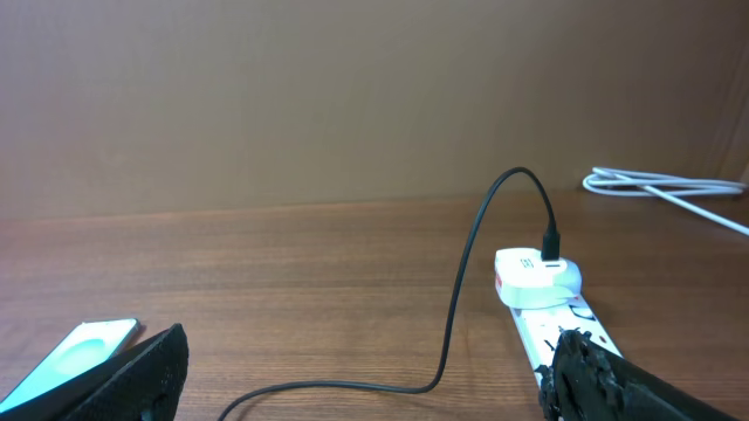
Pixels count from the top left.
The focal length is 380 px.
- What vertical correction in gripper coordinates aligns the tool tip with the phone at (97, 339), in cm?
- It's 19.3 centimetres down.
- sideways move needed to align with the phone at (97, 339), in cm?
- It's 26.4 centimetres to the left.
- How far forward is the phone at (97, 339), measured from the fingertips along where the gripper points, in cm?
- 20.3 centimetres along the approach axis.
